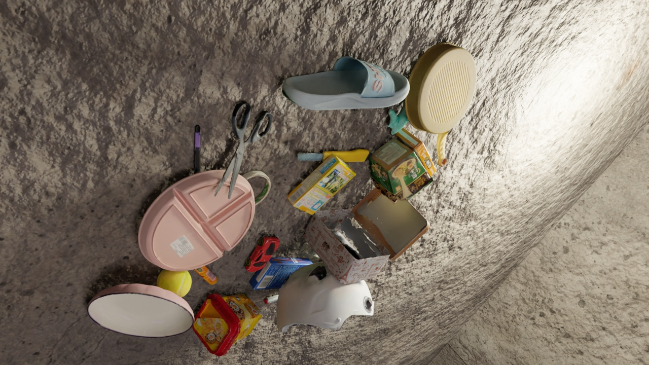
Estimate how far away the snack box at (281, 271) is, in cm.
116.3
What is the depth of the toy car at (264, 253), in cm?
106.2
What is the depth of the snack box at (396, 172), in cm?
109.6
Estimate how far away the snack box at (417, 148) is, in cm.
112.5
